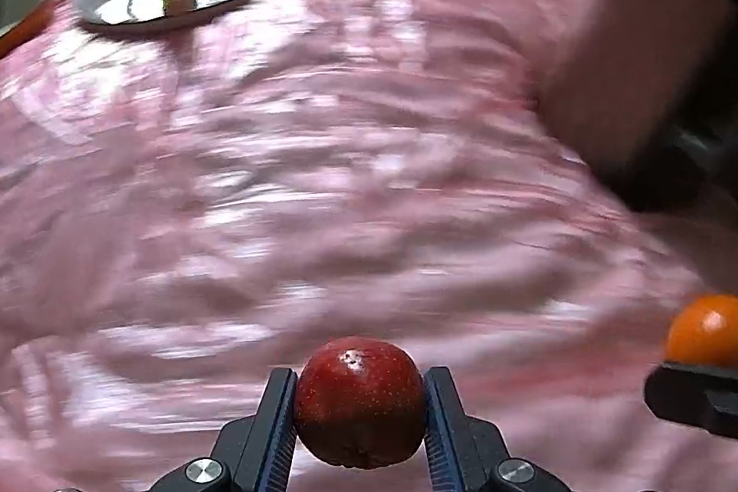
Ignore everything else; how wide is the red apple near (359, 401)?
3.0 cm
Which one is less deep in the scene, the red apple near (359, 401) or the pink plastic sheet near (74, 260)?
The red apple
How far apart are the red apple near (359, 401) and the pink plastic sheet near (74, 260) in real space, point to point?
16.3 cm
